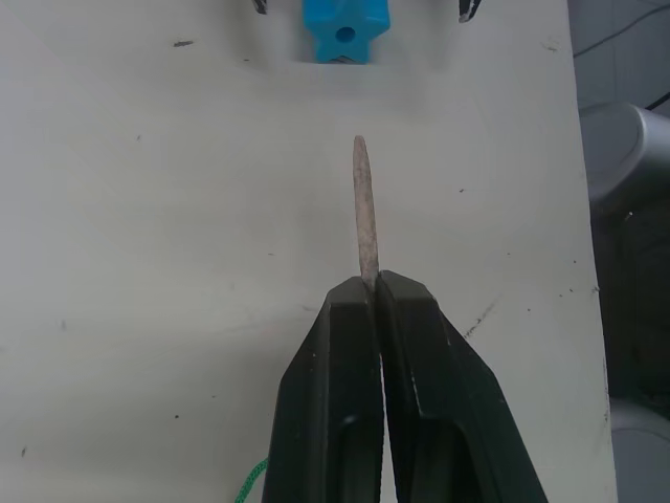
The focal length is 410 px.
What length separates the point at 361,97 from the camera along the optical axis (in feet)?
0.52

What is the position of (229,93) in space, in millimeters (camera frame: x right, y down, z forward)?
(-39, -59, 153)

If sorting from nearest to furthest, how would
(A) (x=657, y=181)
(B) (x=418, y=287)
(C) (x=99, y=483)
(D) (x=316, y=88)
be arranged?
1. (B) (x=418, y=287)
2. (C) (x=99, y=483)
3. (D) (x=316, y=88)
4. (A) (x=657, y=181)

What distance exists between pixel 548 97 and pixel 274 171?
11.8 centimetres

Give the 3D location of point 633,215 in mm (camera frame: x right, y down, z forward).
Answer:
(227, -27, 308)

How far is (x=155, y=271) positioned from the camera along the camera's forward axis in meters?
0.13

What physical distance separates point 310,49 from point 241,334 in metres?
0.12

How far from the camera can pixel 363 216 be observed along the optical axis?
0.10 meters

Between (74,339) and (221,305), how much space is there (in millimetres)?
42

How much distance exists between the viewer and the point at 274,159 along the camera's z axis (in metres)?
0.14

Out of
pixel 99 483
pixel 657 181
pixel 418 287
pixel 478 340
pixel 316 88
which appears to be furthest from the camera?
pixel 657 181

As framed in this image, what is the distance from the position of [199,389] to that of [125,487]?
30mm

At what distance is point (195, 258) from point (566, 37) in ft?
0.62

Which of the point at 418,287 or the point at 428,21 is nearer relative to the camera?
the point at 418,287

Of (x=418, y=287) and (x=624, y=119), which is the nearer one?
(x=418, y=287)

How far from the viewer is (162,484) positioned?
0.349 feet

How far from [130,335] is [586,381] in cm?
14.0

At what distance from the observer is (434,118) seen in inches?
6.23

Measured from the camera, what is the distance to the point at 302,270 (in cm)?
13.1

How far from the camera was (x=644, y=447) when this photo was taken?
0.791 feet

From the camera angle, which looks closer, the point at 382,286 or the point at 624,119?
the point at 382,286

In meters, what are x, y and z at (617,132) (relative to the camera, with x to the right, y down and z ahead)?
(0.220, -0.092, 0.316)

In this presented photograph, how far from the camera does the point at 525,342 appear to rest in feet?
0.43
